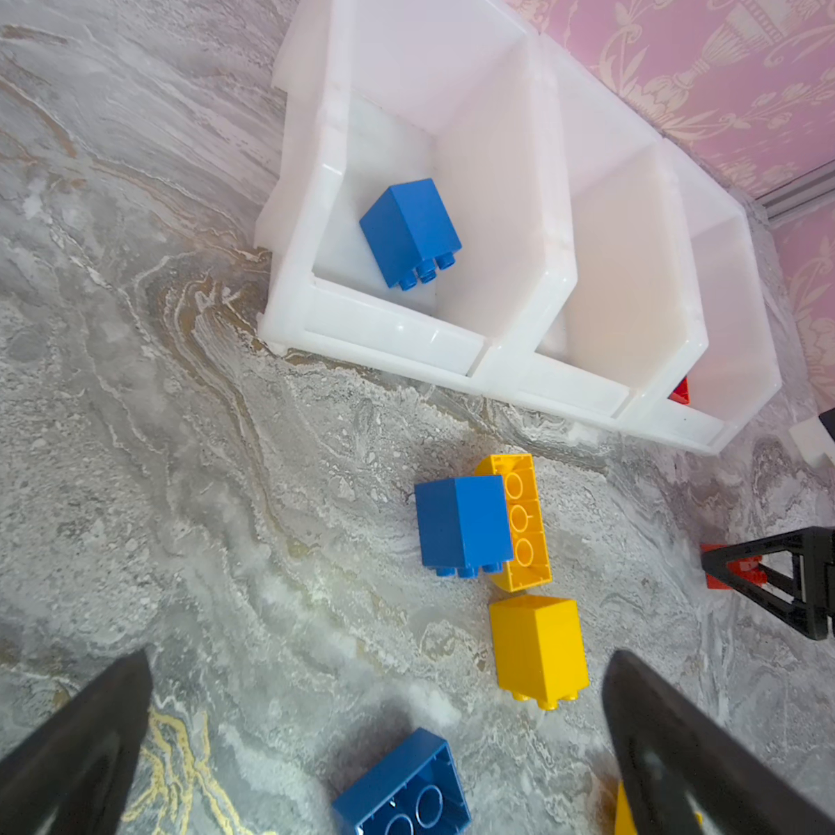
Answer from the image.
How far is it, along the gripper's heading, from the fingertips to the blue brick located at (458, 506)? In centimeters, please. 11 centimeters from the fingertips.
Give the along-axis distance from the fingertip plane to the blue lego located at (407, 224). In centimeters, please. 18 centimeters more.
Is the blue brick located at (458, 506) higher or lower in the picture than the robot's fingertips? The blue brick located at (458, 506) is higher in the picture.
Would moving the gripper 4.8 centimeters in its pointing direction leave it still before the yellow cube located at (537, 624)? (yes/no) Yes.
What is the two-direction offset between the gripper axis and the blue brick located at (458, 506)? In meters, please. Move the gripper 0.04 meters right and 0.05 meters down.
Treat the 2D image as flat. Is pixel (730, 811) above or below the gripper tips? In the 2D image, pixel (730, 811) is below the gripper tips.
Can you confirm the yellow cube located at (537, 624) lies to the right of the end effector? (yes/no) Yes.
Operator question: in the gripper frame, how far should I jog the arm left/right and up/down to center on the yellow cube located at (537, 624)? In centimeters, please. Shift 8 centimeters right and 10 centimeters down.
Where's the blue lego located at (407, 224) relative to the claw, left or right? For the blue lego located at (407, 224), it's right.
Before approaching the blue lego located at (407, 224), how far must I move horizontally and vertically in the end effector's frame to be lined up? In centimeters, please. The sideways and vertical offset from the gripper's axis to the blue lego located at (407, 224) is 2 centimeters right and 6 centimeters up.
